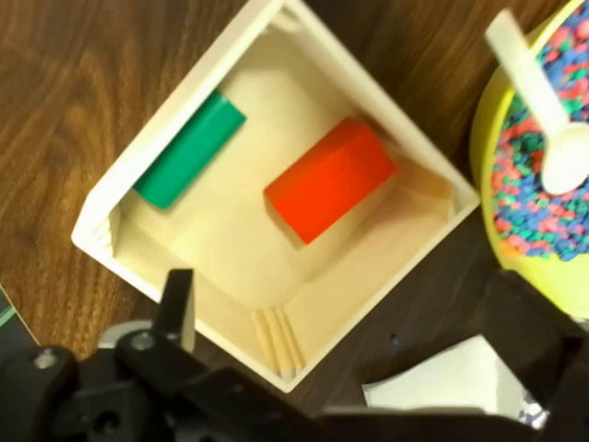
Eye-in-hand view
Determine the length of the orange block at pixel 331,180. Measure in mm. 63
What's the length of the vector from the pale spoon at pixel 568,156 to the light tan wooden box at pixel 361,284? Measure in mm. 127
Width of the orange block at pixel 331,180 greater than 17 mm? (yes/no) yes
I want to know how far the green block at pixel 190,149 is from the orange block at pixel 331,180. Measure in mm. 75
